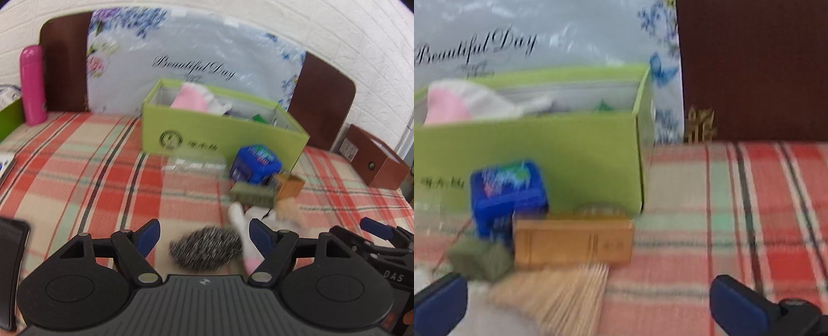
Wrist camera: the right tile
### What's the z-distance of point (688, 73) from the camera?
42.7cm

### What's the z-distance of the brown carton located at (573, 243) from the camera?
25.9cm

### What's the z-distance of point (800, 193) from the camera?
33.1cm

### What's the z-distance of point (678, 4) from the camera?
39.5cm

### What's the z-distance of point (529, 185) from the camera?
27.4cm

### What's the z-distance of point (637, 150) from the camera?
29.7cm

